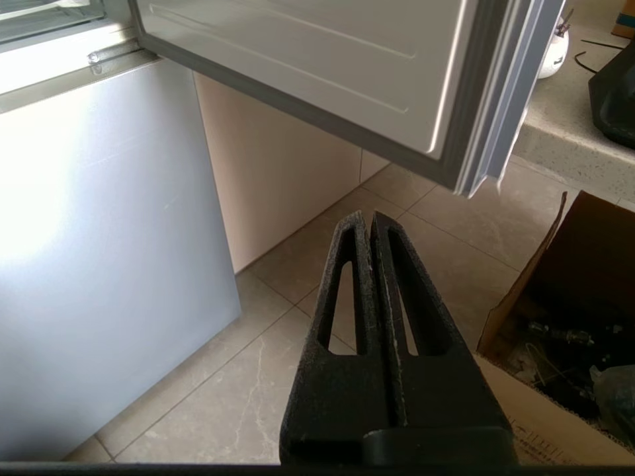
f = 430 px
distance camera the spot at pixel (x=182, y=243)
Answer:
37 inches
So how far away from us is the spot at pixel (x=230, y=92) in this picture?
Answer:
36 inches
Report the depth value at the spot at pixel (x=11, y=90).
Answer:
25 inches
Which has more distance from the camera: the spot at pixel (x=24, y=246) or the spot at pixel (x=513, y=361)?
Answer:
The spot at pixel (x=513, y=361)
From where this photo was taken, how far away is the spot at pixel (x=8, y=370)?
Answer:
30 inches
